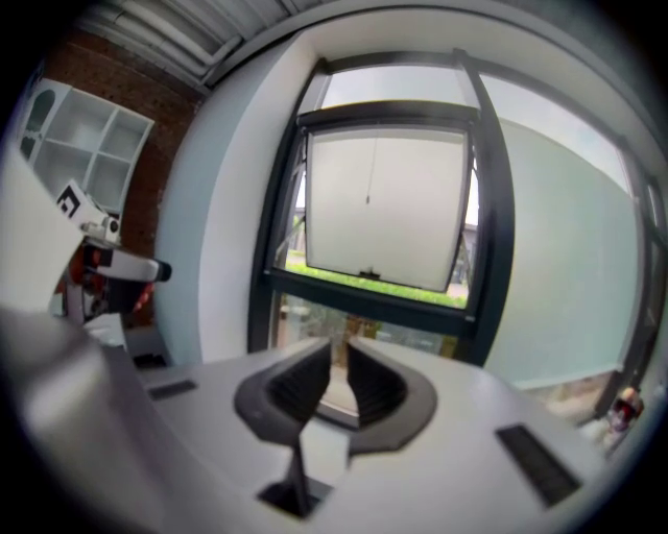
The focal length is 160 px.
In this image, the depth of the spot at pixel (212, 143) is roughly 0.494 m.
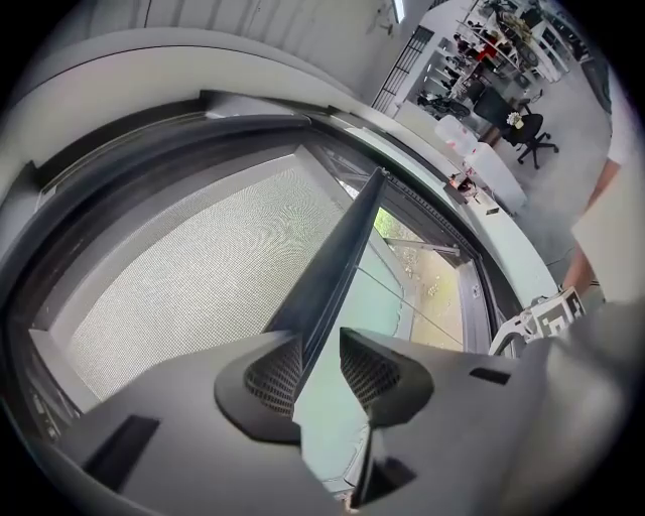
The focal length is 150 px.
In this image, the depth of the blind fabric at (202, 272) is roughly 0.224 m.
